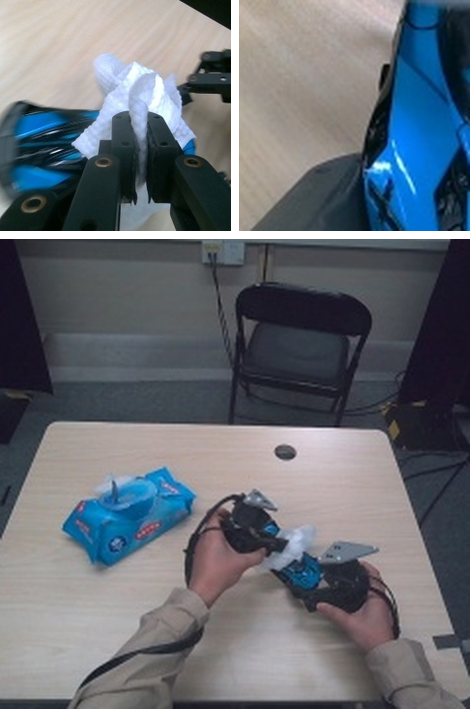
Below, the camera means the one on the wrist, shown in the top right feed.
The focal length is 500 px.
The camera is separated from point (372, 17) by 14.8cm.
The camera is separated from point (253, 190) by 12.3cm.
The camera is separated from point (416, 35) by 9.1cm.
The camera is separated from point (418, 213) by 7.6cm.
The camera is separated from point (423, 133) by 8.1cm.
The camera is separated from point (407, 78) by 8.7cm.
